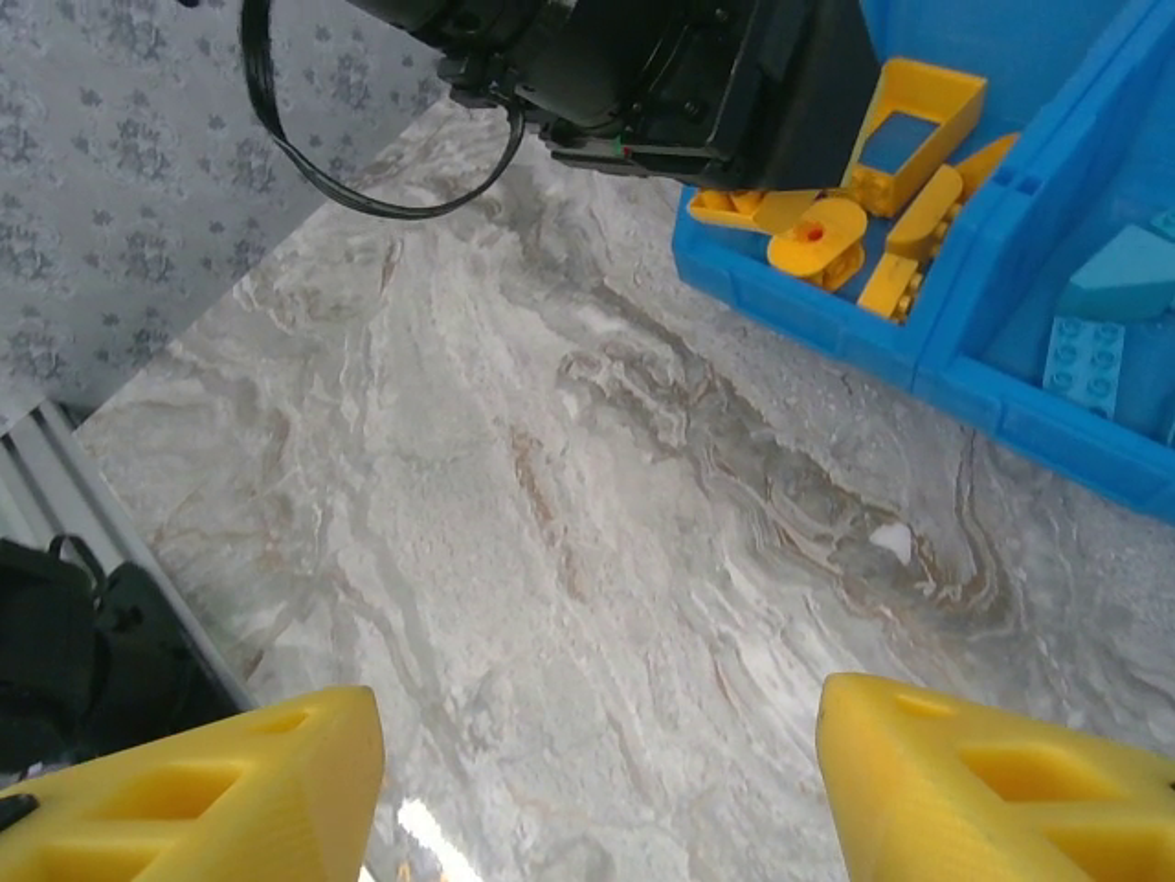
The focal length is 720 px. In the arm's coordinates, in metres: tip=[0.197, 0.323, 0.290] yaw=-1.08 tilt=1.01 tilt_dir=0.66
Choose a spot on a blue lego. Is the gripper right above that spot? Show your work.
Blue lego: pixel (1084, 366)
Where the gripper would land: (758, 823)
Gap right in the image ≈ 0.186 m
Gap up in the image ≈ 0.192 m
Image right, in the arm's axes = (cos(yaw), sin(yaw)) = (cos(-1.08), sin(-1.08)) = (0.471, -0.882)
Image up, in the arm's axes = (-sin(yaw), cos(yaw)) = (0.882, 0.471)
Move = gap right × image right + gap up × image up = 0.186 × (0.471, -0.882) + 0.192 × (0.882, 0.471) = (0.257, -0.074) m
New position = tip + move = (0.197, 0.323) + (0.257, -0.074) = (0.454, 0.249) m
Length of the move = √(0.257² + (-0.074)²) = 0.267 m
Lined up (within 0.02 m)? 0.267 ≥ 0.02, so no
